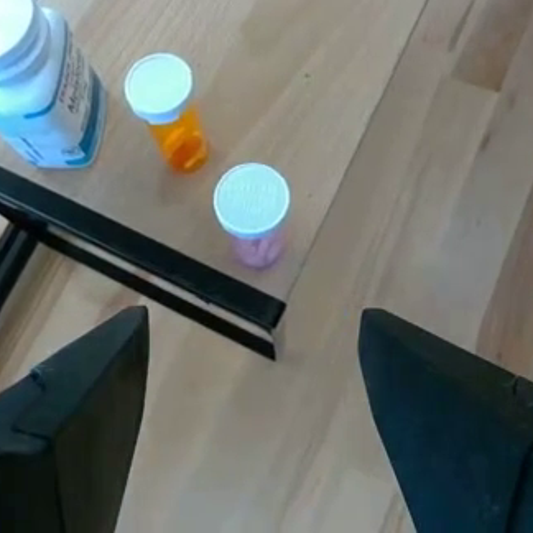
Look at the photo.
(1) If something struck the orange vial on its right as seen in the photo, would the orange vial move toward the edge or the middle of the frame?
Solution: the edge
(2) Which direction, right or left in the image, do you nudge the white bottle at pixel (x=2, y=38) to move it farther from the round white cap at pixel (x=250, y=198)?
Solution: left
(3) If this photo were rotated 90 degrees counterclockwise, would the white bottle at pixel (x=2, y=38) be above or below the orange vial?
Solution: below
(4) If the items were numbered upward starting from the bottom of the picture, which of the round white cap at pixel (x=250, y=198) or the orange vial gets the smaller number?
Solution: the round white cap
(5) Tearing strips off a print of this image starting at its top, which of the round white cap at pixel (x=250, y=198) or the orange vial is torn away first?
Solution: the orange vial
